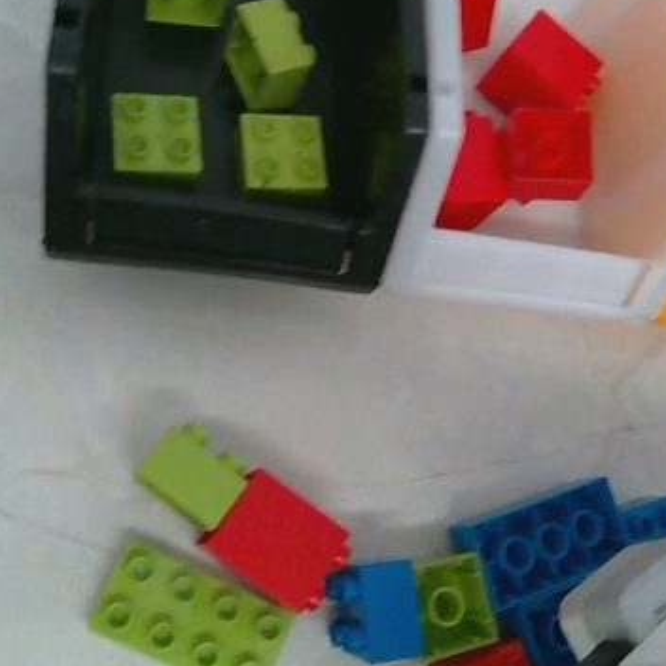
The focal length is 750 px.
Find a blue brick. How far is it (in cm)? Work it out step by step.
Location: (542, 543)
Edges: (526, 500), (556, 586)
Size in pixels = √((556 - 526)² + (586 - 500)²) = 91 px
True size ≈ 3.3 cm
Distance = focal length × true size / size in pixels = 750 × 3.3 / 91 = 27.2 cm
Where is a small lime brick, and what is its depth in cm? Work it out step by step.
Location: (156, 127)
Edges: (112, 135), (199, 135)
Size in pixels = 199 - 112 = 87 px
True size ≈ 3.2 cm
Distance = focal length × true size / size in pixels = 750 × 3.2 / 87 = 27.6 cm
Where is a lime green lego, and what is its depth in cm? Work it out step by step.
Location: (163, 608)
Edges: (108, 582), (274, 659)
Size in pixels = √((274 - 108)² + (659 - 582)²) = 183 px
True size ≈ 6.2 cm
Distance = focal length × true size / size in pixels = 750 × 6.2 / 183 = 25.4 cm
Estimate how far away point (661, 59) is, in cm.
30.3
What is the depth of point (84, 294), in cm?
27.8
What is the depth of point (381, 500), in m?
0.29
